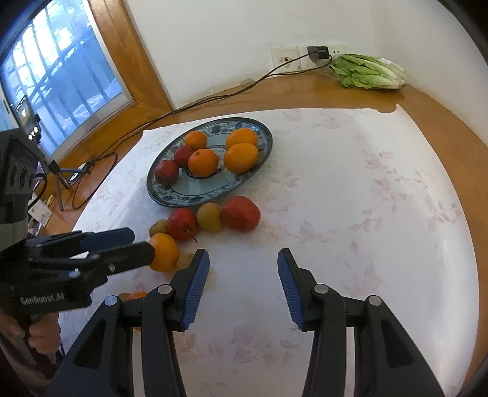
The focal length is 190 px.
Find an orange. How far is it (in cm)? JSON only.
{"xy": [202, 162], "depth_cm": 20.8}
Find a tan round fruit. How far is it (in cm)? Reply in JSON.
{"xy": [209, 213], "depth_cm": 16.6}
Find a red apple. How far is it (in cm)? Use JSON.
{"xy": [182, 228], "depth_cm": 16.4}
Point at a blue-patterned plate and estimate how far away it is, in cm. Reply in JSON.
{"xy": [190, 191], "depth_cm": 21.8}
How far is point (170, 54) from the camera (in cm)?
37.2
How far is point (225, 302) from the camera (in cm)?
13.6
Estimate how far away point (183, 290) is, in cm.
7.8
